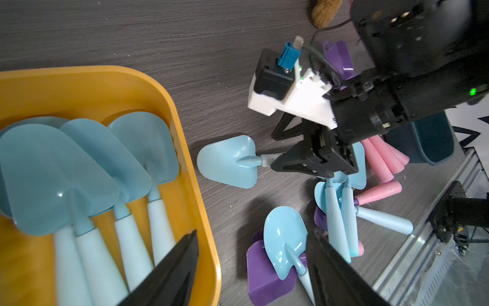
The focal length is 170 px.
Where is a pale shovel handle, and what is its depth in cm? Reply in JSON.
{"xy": [163, 242], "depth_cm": 17.4}
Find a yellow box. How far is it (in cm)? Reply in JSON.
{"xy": [95, 92], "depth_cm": 16.8}
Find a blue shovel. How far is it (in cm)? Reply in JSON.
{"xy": [284, 230], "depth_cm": 23.8}
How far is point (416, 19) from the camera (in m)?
0.10
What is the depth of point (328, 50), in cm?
34.4
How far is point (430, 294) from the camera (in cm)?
36.1
